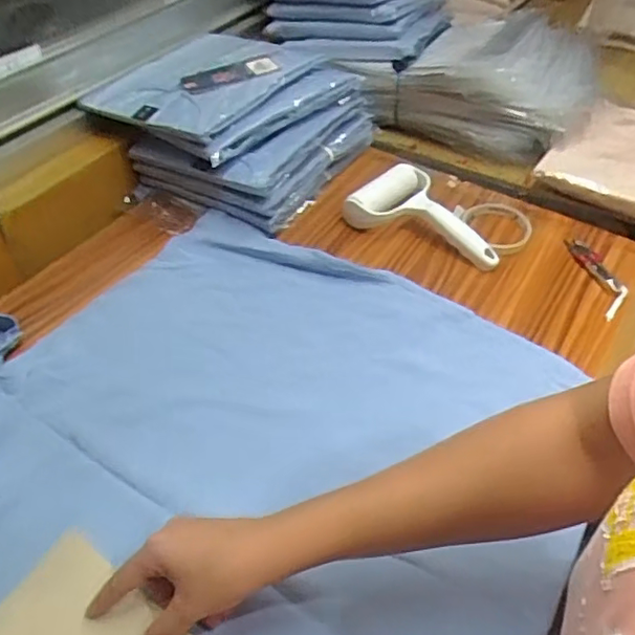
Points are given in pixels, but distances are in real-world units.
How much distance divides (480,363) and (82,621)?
41.8cm

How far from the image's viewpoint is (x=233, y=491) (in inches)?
20.53

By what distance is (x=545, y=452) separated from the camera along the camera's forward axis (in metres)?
0.356

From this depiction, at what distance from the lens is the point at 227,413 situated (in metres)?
0.572

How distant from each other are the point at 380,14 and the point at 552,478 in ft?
2.450

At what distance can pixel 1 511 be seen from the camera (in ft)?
1.651

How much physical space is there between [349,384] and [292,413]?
66 millimetres

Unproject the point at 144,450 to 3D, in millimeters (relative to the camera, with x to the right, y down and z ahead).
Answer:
(-153, 117, 541)

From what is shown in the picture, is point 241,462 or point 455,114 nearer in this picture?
point 241,462

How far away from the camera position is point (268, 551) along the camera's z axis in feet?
1.282

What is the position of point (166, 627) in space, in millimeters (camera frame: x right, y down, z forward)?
(-100, 205, 408)

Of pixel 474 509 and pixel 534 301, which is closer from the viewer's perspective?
pixel 474 509

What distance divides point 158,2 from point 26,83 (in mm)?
270

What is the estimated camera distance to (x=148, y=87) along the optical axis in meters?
0.741

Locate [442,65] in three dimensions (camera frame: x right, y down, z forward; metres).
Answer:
(0.172, -0.346, 0.843)

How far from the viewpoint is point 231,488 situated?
1.719ft

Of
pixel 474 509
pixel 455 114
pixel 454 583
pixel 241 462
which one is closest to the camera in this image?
pixel 474 509

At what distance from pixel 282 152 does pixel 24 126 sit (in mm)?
288

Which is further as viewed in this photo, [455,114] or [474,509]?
[455,114]

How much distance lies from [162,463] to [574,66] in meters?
0.779

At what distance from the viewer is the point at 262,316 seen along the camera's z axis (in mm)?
667

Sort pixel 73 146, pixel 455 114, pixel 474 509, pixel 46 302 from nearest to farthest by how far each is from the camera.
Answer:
pixel 474 509 → pixel 46 302 → pixel 73 146 → pixel 455 114

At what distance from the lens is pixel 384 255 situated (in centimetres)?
75.0
